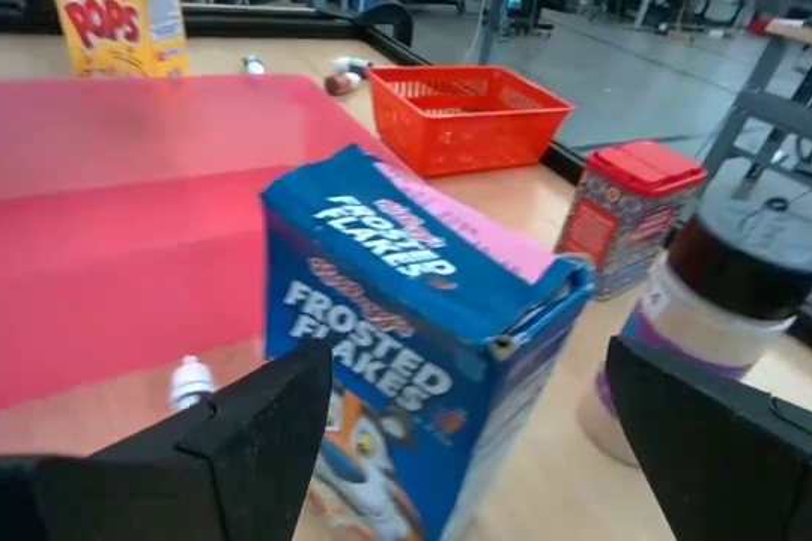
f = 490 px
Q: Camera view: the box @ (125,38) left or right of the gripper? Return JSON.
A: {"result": "left"}
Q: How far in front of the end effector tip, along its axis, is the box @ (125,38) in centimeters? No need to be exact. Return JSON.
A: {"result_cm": 30}
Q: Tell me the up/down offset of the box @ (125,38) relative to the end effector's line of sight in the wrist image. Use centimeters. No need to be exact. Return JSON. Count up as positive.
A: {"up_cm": 9}
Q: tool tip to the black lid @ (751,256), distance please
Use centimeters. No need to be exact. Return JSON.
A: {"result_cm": 10}
